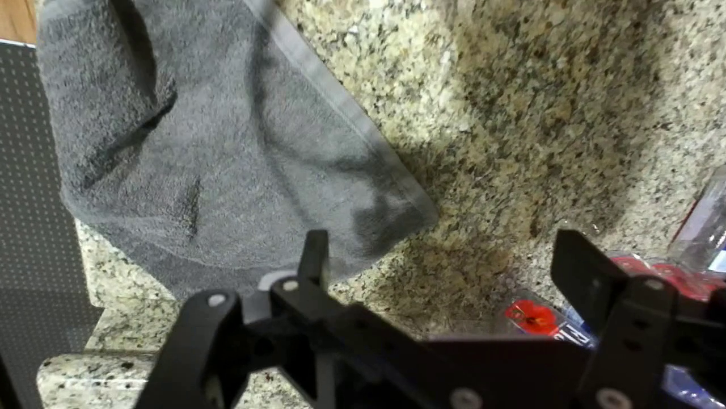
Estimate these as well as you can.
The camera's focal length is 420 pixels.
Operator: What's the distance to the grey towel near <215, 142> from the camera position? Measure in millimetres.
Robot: roughly 367 mm
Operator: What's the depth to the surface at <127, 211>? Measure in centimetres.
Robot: roughly 36.5 cm
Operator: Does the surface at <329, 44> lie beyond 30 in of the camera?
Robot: no
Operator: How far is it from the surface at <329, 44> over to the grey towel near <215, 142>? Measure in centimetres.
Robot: roughly 13.1 cm
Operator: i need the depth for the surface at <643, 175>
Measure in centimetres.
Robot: roughly 48.5 cm
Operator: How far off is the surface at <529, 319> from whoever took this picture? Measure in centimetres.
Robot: roughly 54.3 cm
